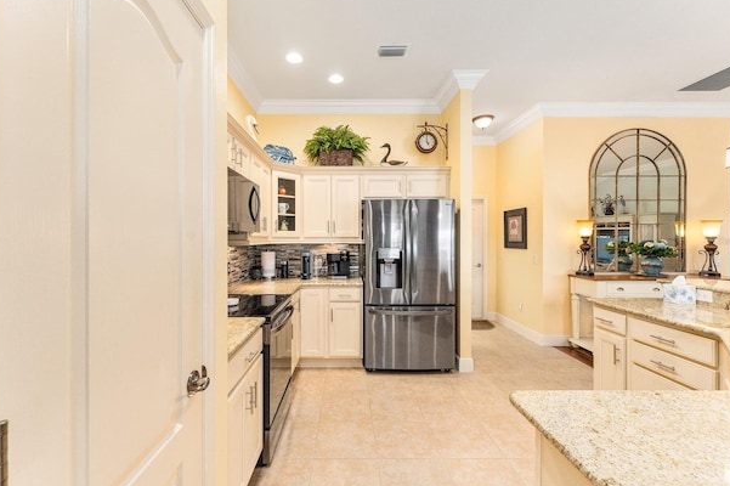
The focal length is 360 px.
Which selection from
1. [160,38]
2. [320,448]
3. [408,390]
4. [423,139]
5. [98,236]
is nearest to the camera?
[98,236]

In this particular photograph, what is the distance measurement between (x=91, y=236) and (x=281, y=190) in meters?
3.33

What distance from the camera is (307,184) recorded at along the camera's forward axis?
405 cm

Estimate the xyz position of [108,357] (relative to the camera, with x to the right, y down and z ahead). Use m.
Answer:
(-0.50, 0.22, 0.72)

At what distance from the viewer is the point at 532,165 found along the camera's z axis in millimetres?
4696

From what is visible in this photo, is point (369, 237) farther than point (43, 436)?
Yes

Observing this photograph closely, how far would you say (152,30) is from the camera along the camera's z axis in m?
0.88

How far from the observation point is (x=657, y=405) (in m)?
0.96

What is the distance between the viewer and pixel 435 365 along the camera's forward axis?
3595mm

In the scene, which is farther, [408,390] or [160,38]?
[408,390]

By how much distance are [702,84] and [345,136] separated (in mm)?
3915

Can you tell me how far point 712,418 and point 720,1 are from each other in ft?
10.3

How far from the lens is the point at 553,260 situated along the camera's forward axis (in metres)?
4.49

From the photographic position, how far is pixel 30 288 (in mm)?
557

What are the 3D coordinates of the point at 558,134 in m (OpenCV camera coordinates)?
(2.44, -1.37, 4.45)

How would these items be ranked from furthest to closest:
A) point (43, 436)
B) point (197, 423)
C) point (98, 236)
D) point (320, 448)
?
point (320, 448) → point (197, 423) → point (98, 236) → point (43, 436)

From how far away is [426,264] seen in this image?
361cm

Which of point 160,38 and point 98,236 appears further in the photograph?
point 160,38

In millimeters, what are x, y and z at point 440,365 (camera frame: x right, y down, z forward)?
(763, 1228, 3597)

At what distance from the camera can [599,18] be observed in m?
2.69

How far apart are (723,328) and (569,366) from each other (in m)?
2.37

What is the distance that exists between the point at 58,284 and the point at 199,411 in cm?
68

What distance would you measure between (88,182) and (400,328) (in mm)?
3256
